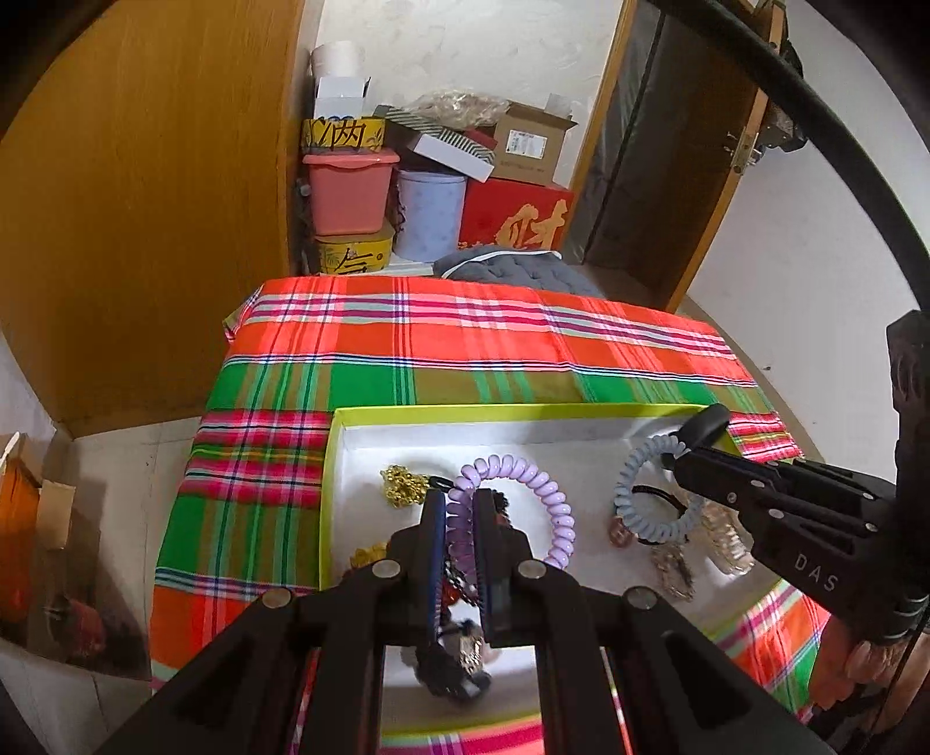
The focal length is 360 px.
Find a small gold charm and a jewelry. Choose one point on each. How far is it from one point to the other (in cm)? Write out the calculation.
Small gold charm: pixel (405, 488), depth ≈ 18.1 cm
Jewelry: pixel (508, 467), depth ≈ 13.6 cm
Offset across the image ≈ 5.1 cm
Depth offset = 18.1 − 13.6 = 4.5 cm
Straight-line distance = √(offset across the image² + depth offset²) = √(5.1² + 4.5²) = 6.8 cm
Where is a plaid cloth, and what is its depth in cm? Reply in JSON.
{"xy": [314, 347], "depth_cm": 24.7}
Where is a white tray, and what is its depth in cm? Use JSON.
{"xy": [582, 444], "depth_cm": 22.8}
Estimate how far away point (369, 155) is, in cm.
64.6
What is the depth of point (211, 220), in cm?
42.1
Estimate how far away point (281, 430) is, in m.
0.195
